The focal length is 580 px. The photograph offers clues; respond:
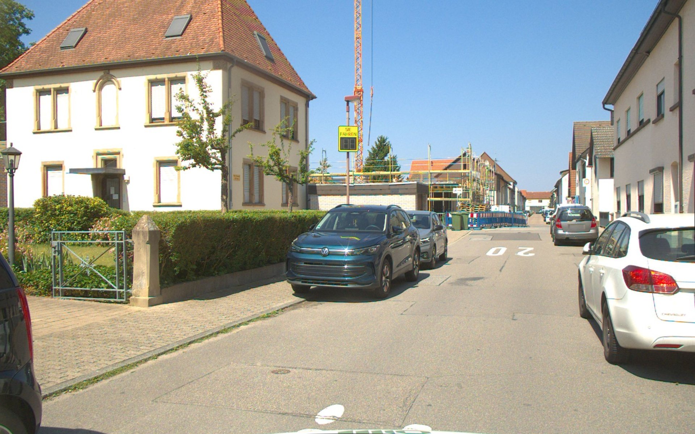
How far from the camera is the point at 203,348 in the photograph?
270 inches

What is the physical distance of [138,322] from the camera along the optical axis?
805cm

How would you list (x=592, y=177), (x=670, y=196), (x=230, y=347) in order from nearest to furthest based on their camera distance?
(x=230, y=347), (x=670, y=196), (x=592, y=177)

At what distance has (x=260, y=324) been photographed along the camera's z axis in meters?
8.34

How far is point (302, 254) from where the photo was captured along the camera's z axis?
10.4 meters

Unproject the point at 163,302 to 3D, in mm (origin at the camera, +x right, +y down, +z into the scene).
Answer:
(-3027, 1364, 9336)

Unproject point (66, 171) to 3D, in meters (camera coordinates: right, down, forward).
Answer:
(-13.49, -1.90, 27.48)

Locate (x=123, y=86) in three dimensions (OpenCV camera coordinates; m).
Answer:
(-10.39, -5.49, 26.45)

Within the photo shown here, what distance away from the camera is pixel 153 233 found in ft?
29.8

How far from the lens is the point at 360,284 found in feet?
33.2

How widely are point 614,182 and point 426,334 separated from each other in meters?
28.8

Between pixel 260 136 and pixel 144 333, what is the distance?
70.7 feet

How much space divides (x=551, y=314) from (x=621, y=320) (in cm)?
324

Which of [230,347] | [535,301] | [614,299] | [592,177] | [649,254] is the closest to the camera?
[649,254]

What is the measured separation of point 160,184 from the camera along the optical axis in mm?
26042

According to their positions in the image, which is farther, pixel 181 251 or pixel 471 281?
pixel 471 281

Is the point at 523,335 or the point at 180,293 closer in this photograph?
the point at 523,335

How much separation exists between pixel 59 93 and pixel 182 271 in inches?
849

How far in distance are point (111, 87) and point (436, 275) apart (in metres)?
19.5

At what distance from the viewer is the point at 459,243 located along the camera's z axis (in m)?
26.2

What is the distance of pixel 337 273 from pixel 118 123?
66.3 feet

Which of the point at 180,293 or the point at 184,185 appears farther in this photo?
the point at 184,185

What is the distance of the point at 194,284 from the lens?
1017 centimetres
